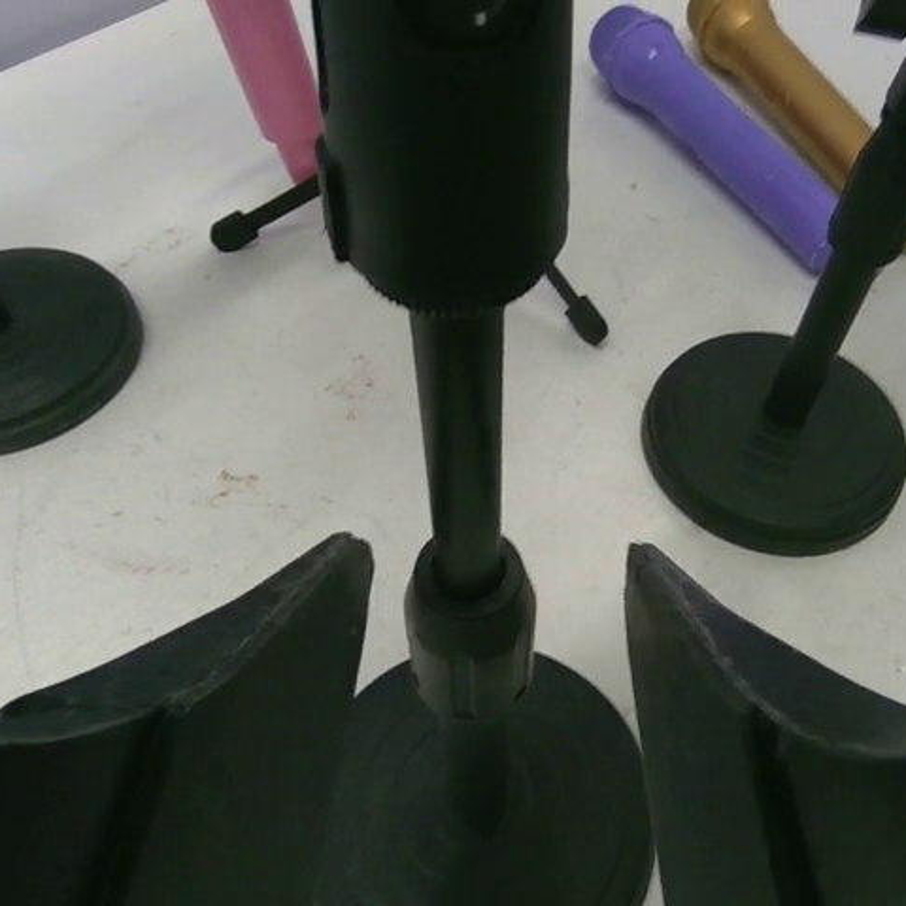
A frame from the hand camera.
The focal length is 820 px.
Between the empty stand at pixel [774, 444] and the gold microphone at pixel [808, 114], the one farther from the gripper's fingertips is the gold microphone.
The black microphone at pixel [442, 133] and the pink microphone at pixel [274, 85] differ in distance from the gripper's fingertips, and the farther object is the pink microphone.
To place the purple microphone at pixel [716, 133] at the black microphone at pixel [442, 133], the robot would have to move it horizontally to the left in the image.
